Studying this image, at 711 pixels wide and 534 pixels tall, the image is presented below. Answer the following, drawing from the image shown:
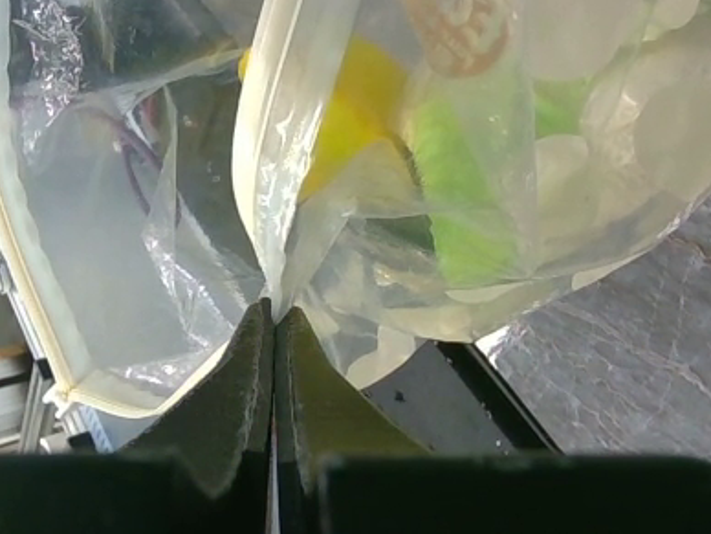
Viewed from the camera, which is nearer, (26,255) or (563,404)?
(26,255)

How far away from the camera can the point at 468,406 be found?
37.3 centimetres

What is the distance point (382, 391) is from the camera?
41.6 cm

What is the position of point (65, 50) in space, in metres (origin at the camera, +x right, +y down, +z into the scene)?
(-0.077, -0.057, 0.181)

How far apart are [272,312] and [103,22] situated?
102 mm

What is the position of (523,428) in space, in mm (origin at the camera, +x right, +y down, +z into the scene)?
(79, 76, 354)

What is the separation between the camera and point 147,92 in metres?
0.197

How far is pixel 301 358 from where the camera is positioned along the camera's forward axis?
0.111 metres

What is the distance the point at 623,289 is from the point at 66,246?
216 mm

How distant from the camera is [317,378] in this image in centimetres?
10.3

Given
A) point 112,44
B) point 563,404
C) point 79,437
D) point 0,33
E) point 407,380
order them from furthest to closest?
point 79,437
point 407,380
point 563,404
point 112,44
point 0,33

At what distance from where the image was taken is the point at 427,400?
0.392m

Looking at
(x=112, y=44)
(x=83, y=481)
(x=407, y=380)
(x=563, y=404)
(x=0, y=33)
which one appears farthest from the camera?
(x=407, y=380)

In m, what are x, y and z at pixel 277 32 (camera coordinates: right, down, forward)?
(-0.013, -0.039, 0.116)

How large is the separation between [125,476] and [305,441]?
5.0 cm

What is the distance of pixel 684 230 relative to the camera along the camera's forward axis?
27.6 cm

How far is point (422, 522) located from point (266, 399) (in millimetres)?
67

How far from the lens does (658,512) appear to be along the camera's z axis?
3.4 cm

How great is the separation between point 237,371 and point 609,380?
24.4 centimetres

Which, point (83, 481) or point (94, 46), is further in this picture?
point (94, 46)

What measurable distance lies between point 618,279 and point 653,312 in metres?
0.018

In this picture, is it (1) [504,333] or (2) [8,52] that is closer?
(2) [8,52]

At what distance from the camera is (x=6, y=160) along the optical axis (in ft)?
0.579
